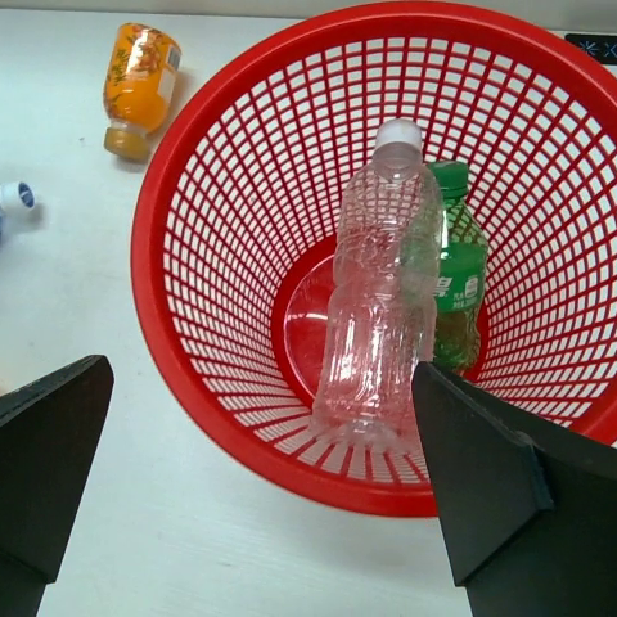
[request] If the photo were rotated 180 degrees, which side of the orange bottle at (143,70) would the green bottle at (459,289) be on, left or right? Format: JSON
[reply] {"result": "left"}
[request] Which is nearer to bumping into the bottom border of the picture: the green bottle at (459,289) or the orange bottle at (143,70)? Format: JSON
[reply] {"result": "the green bottle"}
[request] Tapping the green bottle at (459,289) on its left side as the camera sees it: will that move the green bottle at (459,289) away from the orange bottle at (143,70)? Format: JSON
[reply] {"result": "yes"}
